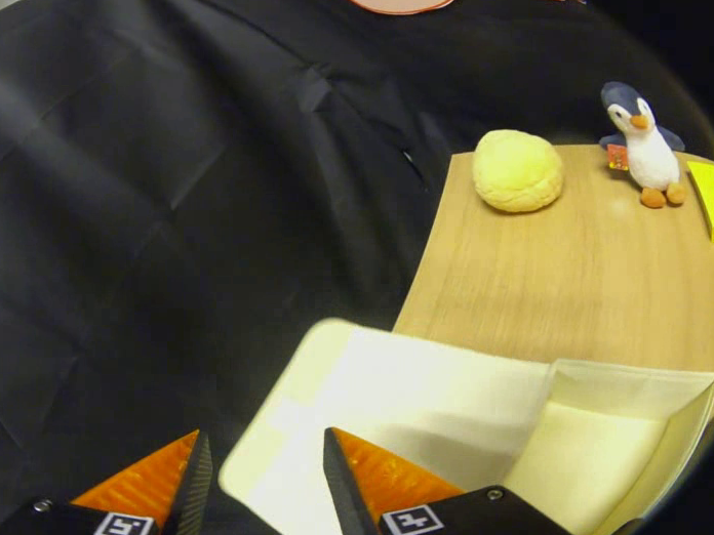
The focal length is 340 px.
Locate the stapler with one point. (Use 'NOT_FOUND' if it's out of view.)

NOT_FOUND

What is the distance between the camera and the round yellow plush, in m? (Use 'NOT_FOUND' if it's out of view.)

0.470 meters

Is pixel (516,291) nearer the camera than pixel (393,129) is?

Yes

From this vantage point, how far off is pixel (329,74), in m?

0.793 meters

